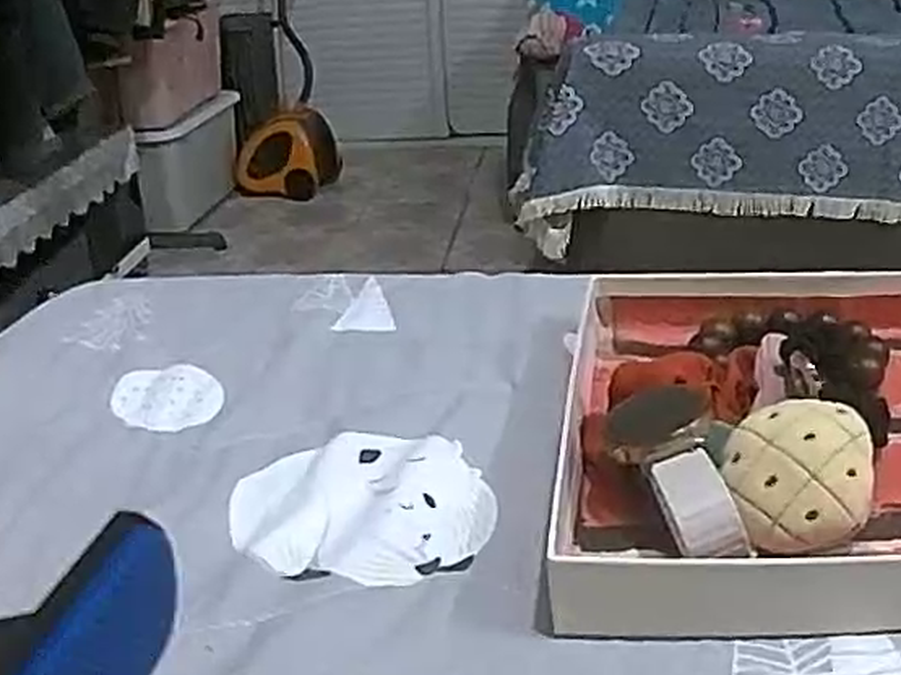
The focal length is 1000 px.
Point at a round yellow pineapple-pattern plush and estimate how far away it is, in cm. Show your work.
Location: (797, 469)
Opposite edges: (723, 476), (874, 476)
Span in the image = 874 - 723 = 151 px
Real span ~ 5.4 cm
Distance = focal length * real span / span in the image = 1000 * 5.4 / 151 = 35.8 cm
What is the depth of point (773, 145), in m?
1.627
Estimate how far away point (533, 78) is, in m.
2.814
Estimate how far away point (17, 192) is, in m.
1.929
